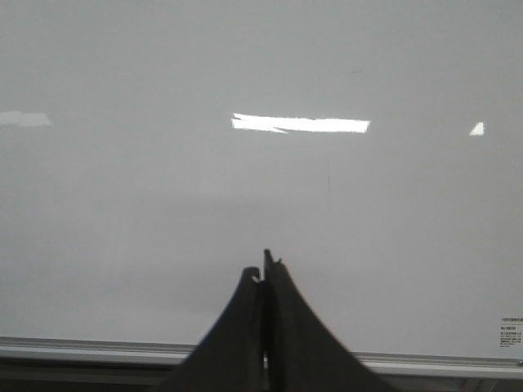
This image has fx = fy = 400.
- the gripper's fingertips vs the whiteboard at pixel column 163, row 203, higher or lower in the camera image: Lower
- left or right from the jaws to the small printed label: Right
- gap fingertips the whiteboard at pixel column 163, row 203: 268 millimetres
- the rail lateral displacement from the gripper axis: Left 165 millimetres
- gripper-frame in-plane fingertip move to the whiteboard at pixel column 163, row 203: Left 92 millimetres, then down 73 millimetres
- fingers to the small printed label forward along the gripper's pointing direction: 210 millimetres
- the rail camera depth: 369 millimetres
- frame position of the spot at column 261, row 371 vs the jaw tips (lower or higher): Lower
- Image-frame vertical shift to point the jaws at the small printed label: Down
